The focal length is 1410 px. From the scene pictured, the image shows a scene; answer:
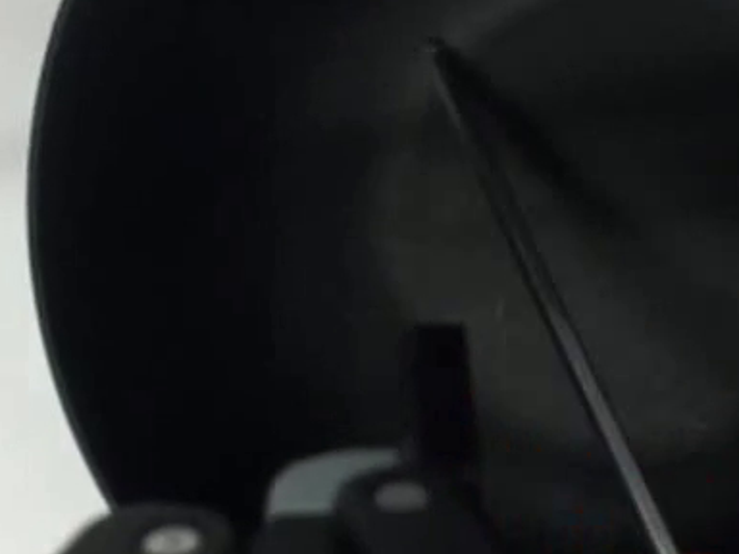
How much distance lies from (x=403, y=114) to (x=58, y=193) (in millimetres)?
72

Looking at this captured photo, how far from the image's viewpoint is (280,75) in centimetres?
28.4

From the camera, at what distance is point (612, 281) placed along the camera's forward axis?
0.906 feet

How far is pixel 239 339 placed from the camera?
285mm

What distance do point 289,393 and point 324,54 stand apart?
68mm

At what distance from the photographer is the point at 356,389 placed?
11.40 inches

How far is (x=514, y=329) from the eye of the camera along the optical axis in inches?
11.26

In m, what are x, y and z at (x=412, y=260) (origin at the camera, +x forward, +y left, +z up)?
(0.293, -0.009, 0.003)

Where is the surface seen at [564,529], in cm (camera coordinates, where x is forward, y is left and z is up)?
(27.2, -3.8, -5.0)

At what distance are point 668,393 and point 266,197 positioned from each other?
89mm

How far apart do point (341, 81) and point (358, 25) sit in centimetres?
1.2

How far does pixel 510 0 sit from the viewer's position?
28.1cm

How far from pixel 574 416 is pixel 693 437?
2.4 centimetres

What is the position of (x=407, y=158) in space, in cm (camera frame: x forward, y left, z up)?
(29.2, -0.8, 2.4)

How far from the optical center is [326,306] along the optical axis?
291 millimetres

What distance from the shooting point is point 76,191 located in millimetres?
265

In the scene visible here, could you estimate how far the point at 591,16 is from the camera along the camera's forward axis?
10.94 inches
